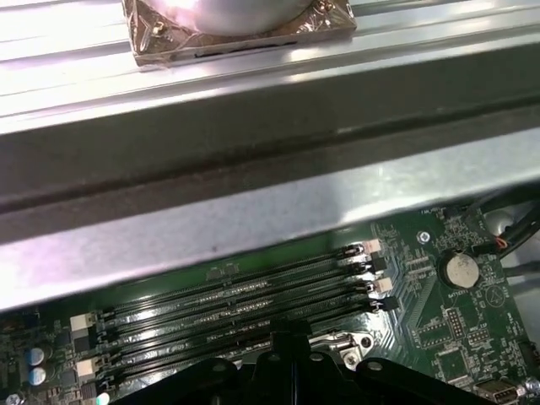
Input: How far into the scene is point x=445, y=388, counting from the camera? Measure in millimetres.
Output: 90
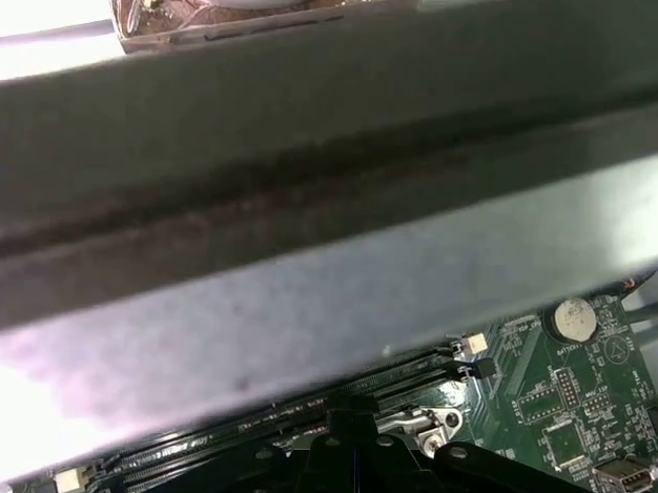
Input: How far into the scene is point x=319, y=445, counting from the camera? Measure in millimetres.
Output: 106
